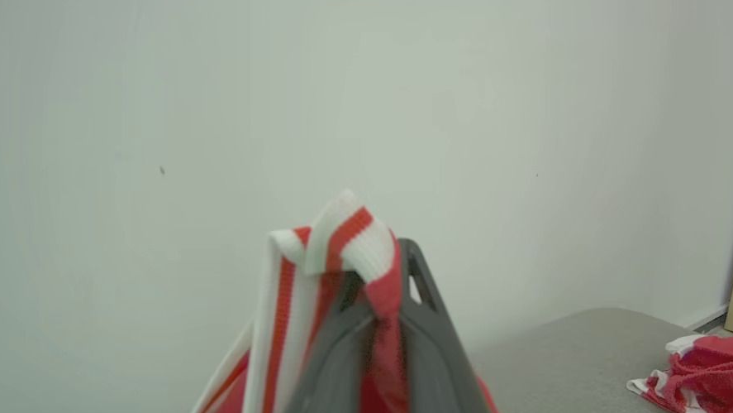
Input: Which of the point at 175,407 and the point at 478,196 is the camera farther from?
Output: The point at 478,196
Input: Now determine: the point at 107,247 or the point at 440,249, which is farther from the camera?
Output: The point at 440,249
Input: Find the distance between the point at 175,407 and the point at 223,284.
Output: 0.157 meters
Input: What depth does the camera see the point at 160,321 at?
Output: 0.432 meters
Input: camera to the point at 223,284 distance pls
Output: 0.456 meters
